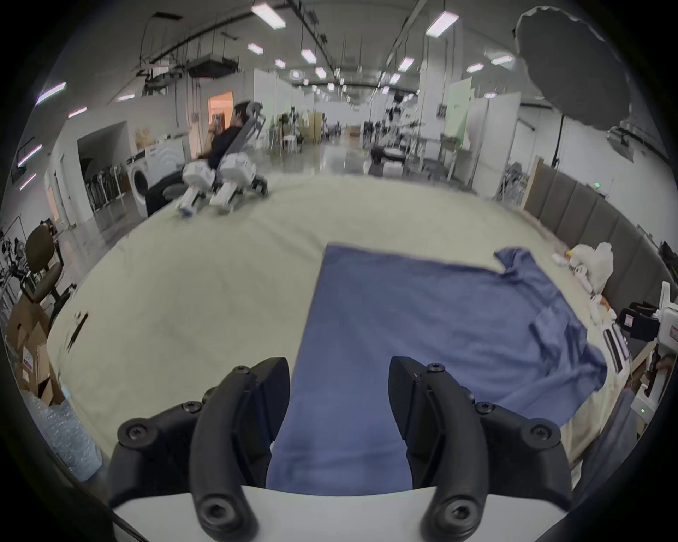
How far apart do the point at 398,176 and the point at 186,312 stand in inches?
136.04

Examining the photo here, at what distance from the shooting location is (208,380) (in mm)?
206

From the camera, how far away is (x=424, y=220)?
1.954 ft

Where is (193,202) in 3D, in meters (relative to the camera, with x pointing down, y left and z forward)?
(-0.261, 0.548, 0.593)

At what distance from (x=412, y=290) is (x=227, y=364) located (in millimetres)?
324

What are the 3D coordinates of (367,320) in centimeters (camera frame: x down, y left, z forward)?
(7.6, -4.2, 29.9)

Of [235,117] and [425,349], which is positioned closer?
[425,349]

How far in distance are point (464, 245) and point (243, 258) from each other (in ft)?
1.884

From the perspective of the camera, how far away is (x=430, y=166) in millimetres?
4113

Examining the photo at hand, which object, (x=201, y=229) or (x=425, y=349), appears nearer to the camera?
(x=425, y=349)

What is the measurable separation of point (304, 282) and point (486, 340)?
0.337 metres

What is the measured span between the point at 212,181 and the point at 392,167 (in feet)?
10.094

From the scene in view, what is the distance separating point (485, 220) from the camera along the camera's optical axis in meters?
0.669

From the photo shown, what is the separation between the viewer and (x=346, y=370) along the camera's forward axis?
23.8 centimetres

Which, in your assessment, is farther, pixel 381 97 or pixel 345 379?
pixel 381 97

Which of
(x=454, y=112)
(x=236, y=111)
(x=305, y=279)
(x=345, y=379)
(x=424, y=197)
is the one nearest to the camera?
(x=345, y=379)

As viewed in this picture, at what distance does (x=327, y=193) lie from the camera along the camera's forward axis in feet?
2.390

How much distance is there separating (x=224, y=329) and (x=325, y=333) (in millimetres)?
159

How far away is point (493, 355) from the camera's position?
243 millimetres

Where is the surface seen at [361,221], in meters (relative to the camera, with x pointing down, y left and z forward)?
(-0.142, -0.062, 0.554)

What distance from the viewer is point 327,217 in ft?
1.842

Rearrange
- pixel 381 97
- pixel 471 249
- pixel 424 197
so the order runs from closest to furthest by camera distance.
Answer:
1. pixel 471 249
2. pixel 424 197
3. pixel 381 97

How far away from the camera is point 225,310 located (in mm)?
298
